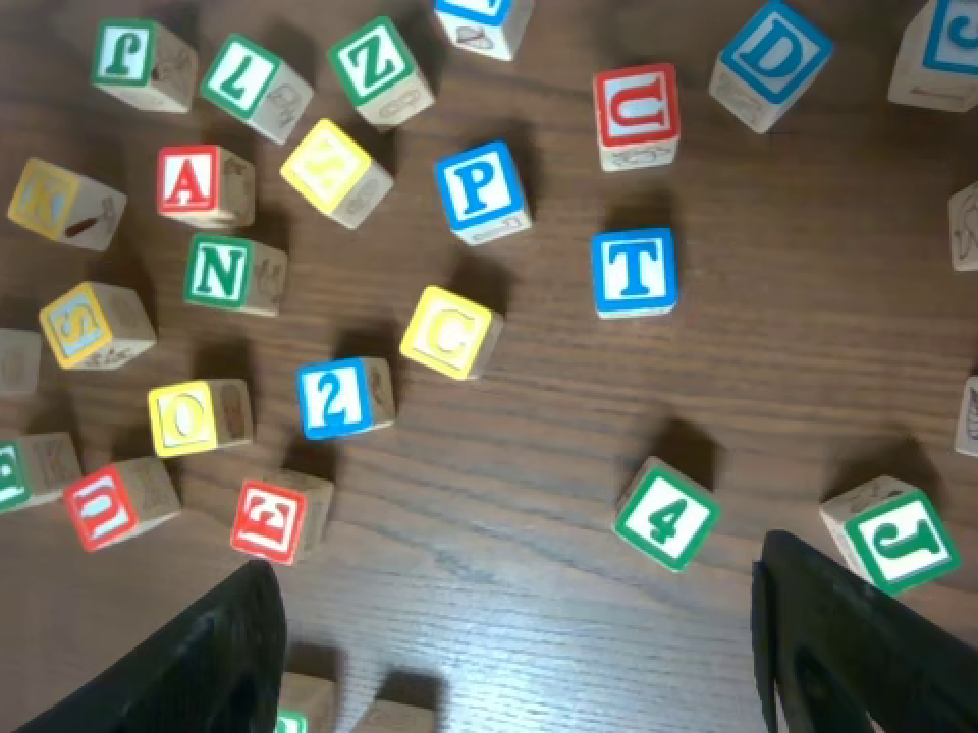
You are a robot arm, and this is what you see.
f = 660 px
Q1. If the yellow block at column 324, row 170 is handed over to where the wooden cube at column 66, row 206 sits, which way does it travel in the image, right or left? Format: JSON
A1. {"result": "left"}

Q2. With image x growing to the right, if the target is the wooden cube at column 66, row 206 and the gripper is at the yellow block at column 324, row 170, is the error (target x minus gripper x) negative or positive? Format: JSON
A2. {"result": "negative"}

